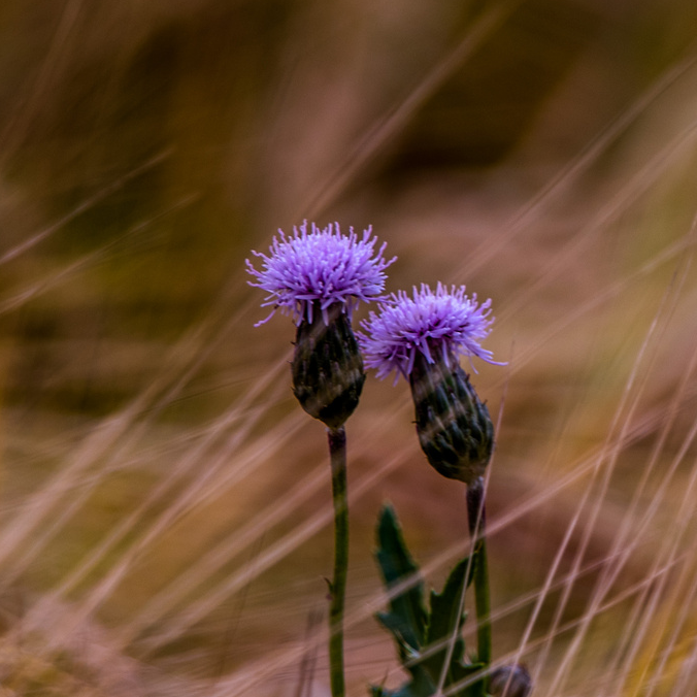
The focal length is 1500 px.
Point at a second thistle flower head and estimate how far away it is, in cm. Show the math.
Location: (324, 310)
Edges: (318, 227), (331, 429)
Apparent size = √((331 − 318)² + (429 − 227)²) = 202 px
Physical size ≈ 2.4 cm
Depth = focal length × physical size ÷ apparent size = 1500 × 2.4 ÷ 202 = 17.8 cm
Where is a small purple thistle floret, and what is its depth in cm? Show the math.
Location: (319, 270)
Edges: (247, 284), (391, 260)
Apparent size = √((391 − 247)² + (284 − 260)²) = 146 px
Physical size ≈ 1.7 cm
Depth = focal length × physical size ÷ apparent size = 1500 × 1.7 ÷ 146 = 17.5 cm
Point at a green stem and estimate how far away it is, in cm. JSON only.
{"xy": [339, 648], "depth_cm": 16.0}
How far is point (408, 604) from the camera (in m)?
0.177
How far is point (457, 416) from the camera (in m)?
0.177
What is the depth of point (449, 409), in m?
0.178
